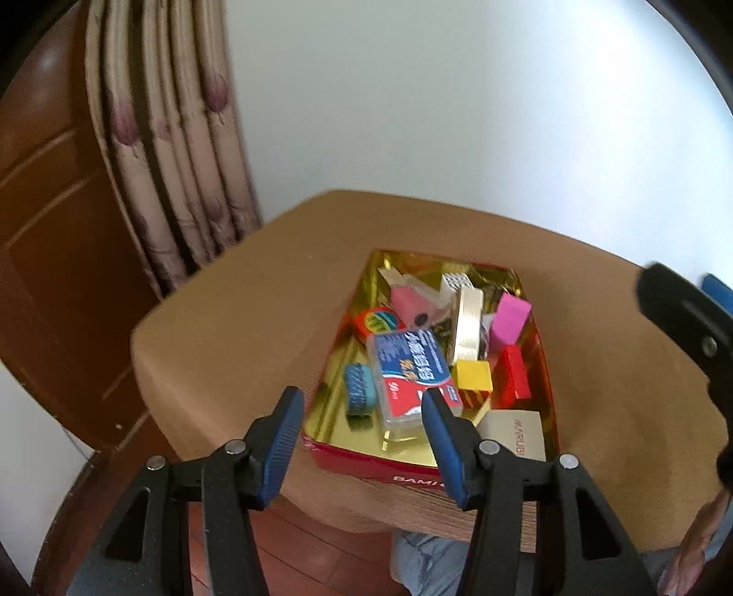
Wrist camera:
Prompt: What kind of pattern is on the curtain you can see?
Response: The curtain has pinkish-purple floral shapes on a pale background.

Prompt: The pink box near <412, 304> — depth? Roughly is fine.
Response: Roughly 28 centimetres from the viewpoint.

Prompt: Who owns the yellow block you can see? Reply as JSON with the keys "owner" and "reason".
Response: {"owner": null, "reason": "The photo can't show who owns the yellow block."}

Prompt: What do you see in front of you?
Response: A shiny gold-lined tray of small, colorful items sits on a brown table with rounded corners, with a curtain and a brown wooden door off to the left and gripper fingers in the foreground.

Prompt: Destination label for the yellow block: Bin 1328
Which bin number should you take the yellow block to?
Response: Bin 1328

